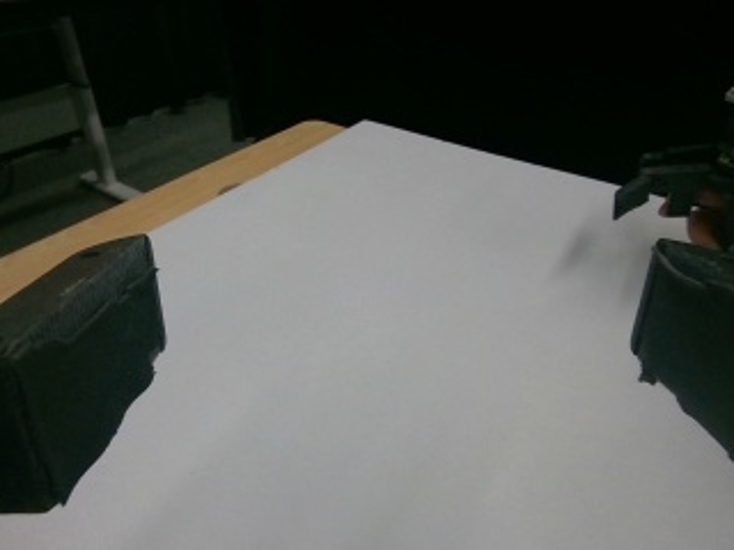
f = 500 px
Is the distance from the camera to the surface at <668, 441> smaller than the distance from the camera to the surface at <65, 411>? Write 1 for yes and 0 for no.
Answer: 0
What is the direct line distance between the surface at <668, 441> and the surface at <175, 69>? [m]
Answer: Straight line: 2.729 m.
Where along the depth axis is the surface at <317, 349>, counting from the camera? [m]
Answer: About 0.359 m from the camera.
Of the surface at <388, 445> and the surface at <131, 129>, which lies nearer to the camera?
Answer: The surface at <388, 445> is in front.
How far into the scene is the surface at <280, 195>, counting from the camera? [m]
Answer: I'd say 0.540 m.
